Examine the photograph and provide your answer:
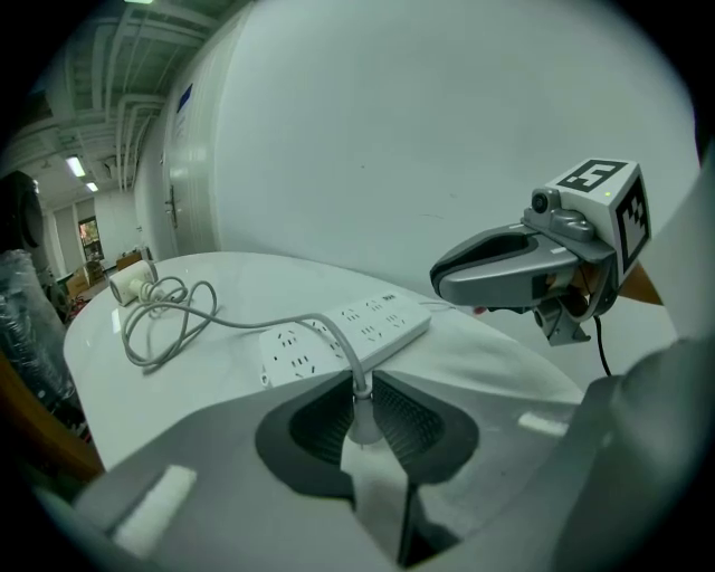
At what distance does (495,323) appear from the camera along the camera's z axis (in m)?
0.310

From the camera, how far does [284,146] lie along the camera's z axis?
366 millimetres

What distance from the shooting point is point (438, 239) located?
334mm

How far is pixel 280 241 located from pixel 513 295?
0.557 m

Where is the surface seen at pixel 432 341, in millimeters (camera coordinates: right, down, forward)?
(107, 80, 229)

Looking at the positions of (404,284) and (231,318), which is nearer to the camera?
(231,318)

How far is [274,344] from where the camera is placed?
15.8cm

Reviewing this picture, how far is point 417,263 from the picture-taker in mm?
371

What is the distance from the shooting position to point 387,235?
1.220 feet

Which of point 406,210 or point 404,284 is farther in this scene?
point 404,284

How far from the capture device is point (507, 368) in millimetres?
185

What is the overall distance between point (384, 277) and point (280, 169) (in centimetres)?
42.2

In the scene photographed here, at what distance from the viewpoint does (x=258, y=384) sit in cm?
14.3

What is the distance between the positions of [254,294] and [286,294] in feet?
0.210

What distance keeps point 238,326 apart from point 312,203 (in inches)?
13.51

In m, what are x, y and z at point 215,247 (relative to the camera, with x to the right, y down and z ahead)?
(-0.672, -0.183, 0.635)

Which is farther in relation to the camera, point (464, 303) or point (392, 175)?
point (392, 175)
